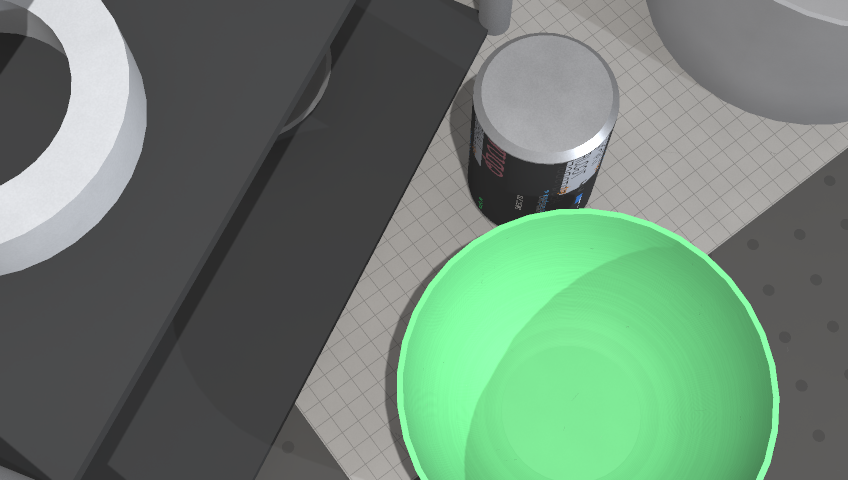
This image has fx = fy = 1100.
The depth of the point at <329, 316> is 622 mm.
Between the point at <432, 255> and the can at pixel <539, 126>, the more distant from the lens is the point at <432, 255>.
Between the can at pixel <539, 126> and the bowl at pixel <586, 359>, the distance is 144 mm.
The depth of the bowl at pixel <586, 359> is 614 mm.
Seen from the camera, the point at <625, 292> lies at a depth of 606 mm.
